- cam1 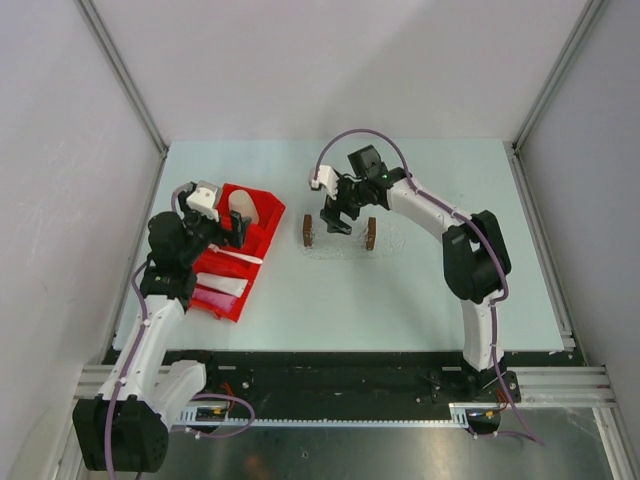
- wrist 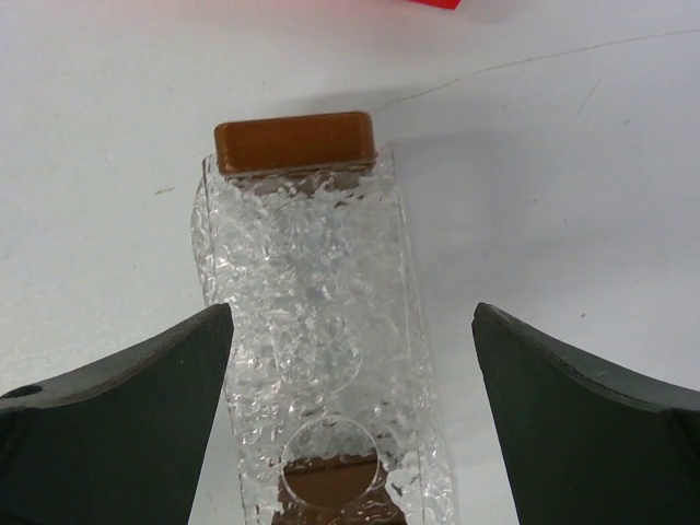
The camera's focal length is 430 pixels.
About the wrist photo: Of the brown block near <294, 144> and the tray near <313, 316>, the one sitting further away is the tray.
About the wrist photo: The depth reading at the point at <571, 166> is 25.4cm.
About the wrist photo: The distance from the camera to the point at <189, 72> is 23.4cm.
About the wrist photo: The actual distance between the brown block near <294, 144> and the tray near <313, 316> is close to 11.0cm.
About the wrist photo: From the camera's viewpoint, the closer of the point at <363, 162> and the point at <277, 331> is the point at <363, 162>.
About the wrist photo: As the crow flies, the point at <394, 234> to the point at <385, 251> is 1.1cm.
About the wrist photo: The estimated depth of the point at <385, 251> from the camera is 24.6cm.
